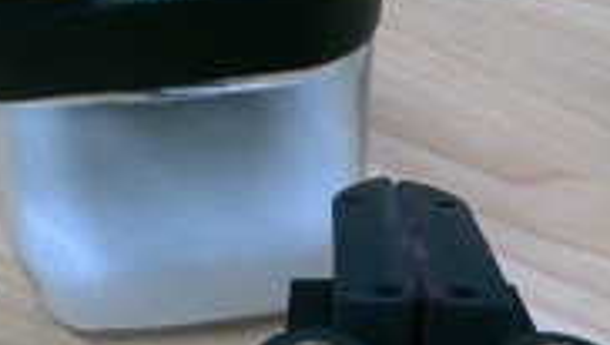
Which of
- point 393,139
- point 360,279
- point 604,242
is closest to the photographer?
point 360,279

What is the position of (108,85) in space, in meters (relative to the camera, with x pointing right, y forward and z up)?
(-0.029, 0.109, 0.013)

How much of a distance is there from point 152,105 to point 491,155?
0.363 ft

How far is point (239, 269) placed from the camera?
143 mm

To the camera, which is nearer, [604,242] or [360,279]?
[360,279]

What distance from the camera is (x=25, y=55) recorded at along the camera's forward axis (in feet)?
0.341

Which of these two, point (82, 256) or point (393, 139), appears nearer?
point (82, 256)

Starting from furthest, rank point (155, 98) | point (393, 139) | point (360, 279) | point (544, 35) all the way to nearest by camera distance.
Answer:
1. point (544, 35)
2. point (393, 139)
3. point (155, 98)
4. point (360, 279)

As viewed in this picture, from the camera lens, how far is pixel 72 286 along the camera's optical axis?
0.472 feet

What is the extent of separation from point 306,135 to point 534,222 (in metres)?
0.086

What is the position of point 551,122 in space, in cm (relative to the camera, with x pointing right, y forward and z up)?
(7.0, 20.6, 1.4)

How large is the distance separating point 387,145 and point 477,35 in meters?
0.063

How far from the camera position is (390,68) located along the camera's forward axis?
0.740 feet

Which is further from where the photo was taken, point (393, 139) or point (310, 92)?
point (393, 139)

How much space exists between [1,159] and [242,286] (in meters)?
0.052

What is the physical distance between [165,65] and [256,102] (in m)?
0.016

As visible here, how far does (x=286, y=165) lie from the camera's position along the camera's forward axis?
12.6cm

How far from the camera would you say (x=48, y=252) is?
0.138m

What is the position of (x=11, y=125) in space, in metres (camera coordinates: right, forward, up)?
(-0.045, 0.115, 0.007)

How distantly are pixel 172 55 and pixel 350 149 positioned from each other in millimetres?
31

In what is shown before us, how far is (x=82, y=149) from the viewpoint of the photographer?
12.0 centimetres

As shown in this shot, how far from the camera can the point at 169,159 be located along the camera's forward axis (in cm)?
12.4

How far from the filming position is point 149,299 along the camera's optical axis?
0.481 ft
